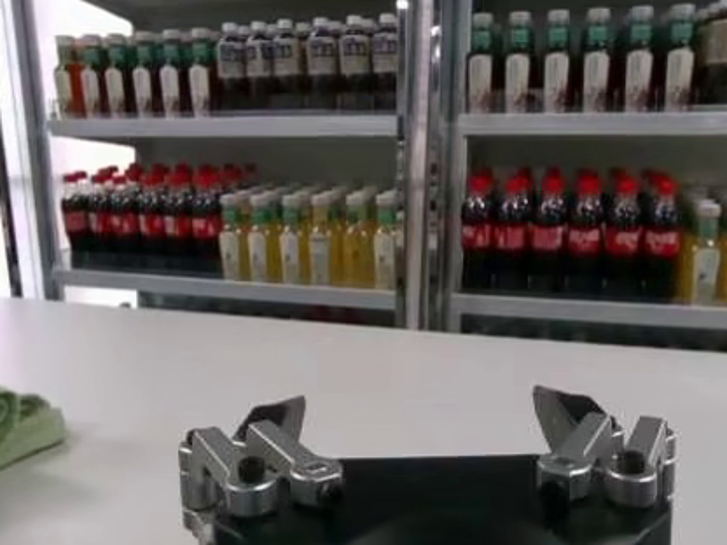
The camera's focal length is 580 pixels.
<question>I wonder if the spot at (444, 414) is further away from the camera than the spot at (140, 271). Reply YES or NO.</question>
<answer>NO</answer>
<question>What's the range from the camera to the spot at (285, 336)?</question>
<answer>Estimated at 0.72 m.</answer>
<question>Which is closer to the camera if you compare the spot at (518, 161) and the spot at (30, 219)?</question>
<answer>Pretty sure it's the spot at (518, 161).</answer>
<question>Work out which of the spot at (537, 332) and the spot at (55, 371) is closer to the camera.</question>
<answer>The spot at (55, 371), I think.</answer>
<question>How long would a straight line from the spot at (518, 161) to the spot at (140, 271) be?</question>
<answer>Roughly 0.94 m.</answer>
